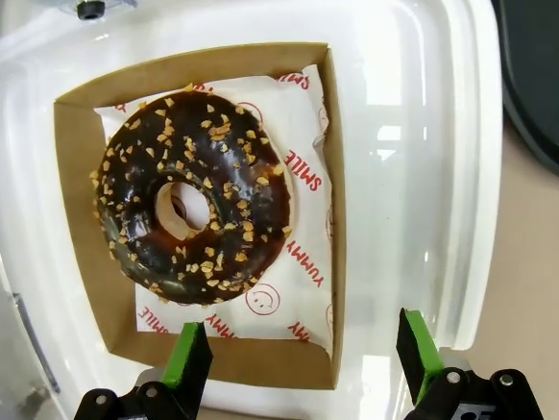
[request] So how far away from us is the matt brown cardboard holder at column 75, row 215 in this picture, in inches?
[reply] Depth: 6.0 inches.
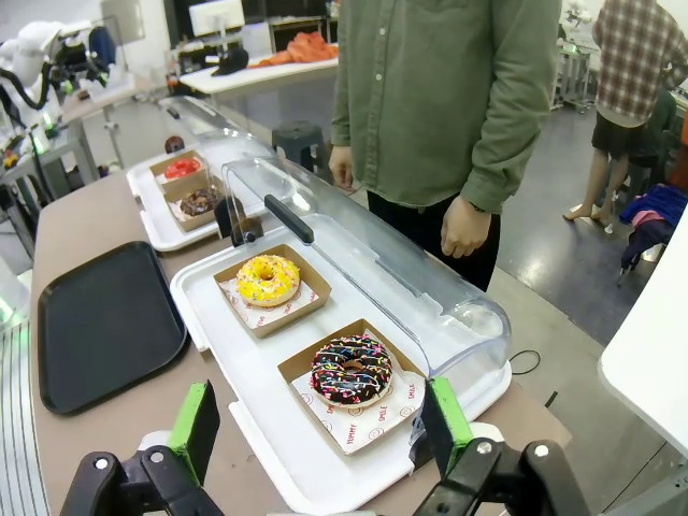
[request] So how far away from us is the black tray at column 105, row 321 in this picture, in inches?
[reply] Depth: 21.8 inches.
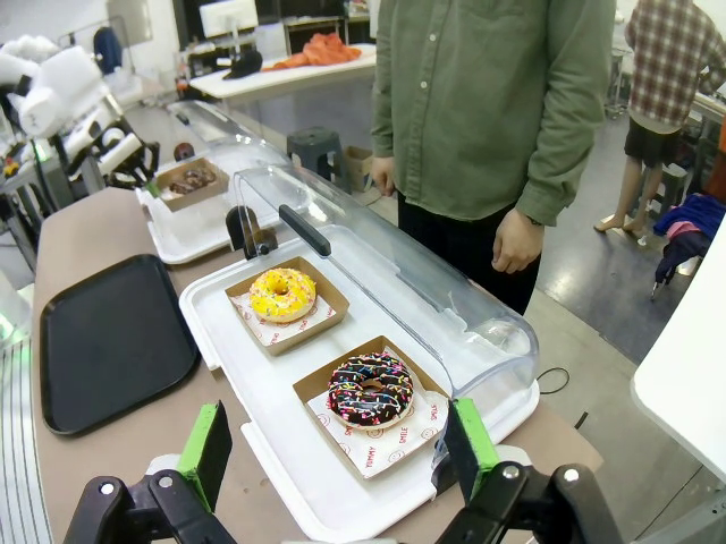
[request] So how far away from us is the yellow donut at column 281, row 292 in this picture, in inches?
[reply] Depth: 22.7 inches.
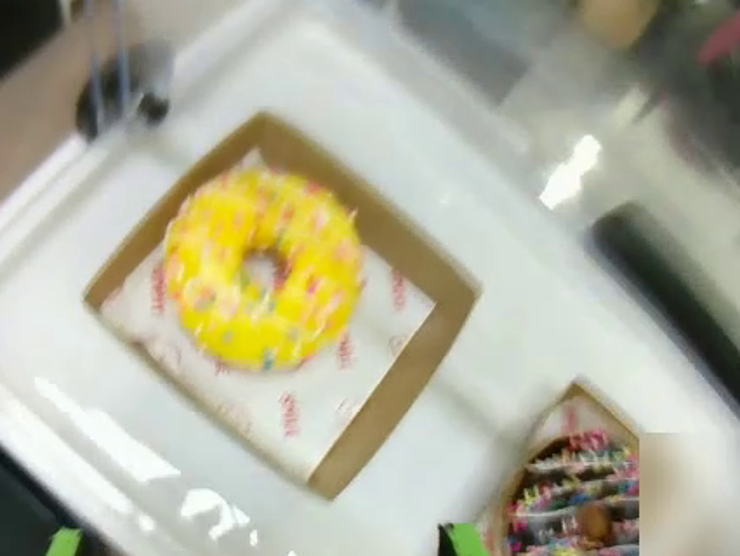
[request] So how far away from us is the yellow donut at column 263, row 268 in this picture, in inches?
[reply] Depth: 11.7 inches.
